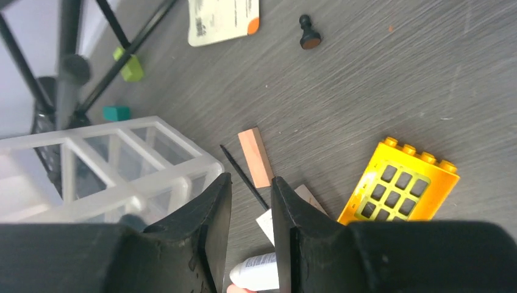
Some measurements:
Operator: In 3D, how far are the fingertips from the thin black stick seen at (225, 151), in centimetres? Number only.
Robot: 22.7
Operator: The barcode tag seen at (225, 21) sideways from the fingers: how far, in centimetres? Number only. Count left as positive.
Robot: 3.3
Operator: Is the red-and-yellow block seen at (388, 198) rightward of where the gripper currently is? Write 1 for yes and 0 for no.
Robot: 1
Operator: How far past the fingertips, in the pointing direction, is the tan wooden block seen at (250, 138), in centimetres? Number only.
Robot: 14.0
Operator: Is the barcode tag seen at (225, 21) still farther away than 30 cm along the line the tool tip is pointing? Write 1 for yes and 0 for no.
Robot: 0
